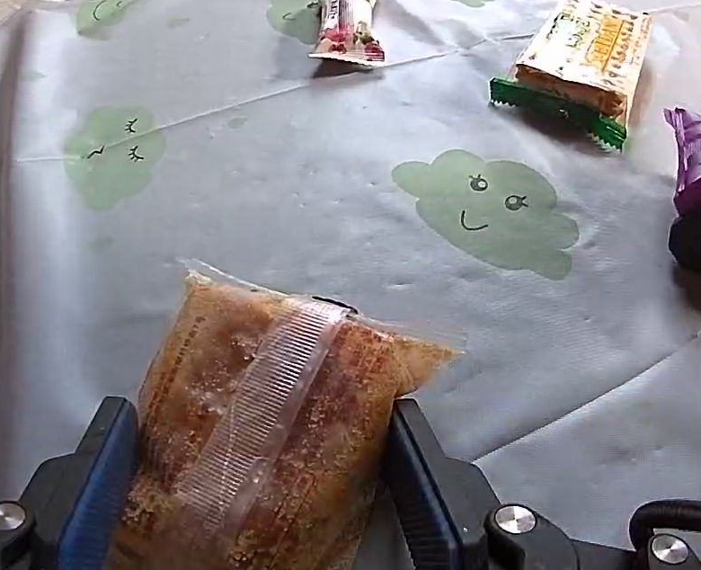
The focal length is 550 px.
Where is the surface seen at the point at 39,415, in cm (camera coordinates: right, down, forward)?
(-8.8, 3.9, 13.7)

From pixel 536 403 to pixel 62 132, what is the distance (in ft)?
0.721

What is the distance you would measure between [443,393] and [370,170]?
3.41 inches

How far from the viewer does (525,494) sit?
0.390ft

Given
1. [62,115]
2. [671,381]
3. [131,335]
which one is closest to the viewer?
[671,381]

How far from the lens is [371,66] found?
233 millimetres

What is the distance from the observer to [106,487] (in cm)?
8.5

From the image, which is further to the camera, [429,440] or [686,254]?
[686,254]

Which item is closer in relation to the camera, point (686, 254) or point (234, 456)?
point (234, 456)

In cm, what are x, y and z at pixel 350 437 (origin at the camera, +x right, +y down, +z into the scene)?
(0.1, 3.0, 10.6)

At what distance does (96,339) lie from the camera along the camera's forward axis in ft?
0.498

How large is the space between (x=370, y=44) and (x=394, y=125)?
52 millimetres

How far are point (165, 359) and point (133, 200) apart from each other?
0.306 ft

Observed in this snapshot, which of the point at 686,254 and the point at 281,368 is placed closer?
the point at 281,368

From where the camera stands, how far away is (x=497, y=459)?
0.125 meters

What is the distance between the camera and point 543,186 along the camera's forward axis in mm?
181

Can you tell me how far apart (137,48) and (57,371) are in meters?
0.197

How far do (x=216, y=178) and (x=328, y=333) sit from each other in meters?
0.100

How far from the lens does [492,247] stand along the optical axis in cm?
16.5

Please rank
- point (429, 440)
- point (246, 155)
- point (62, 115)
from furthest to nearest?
point (62, 115), point (246, 155), point (429, 440)

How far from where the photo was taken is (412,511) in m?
0.091

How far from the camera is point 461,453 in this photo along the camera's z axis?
0.416ft

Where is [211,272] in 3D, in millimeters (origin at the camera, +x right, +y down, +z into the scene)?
(-42, -4, 165)
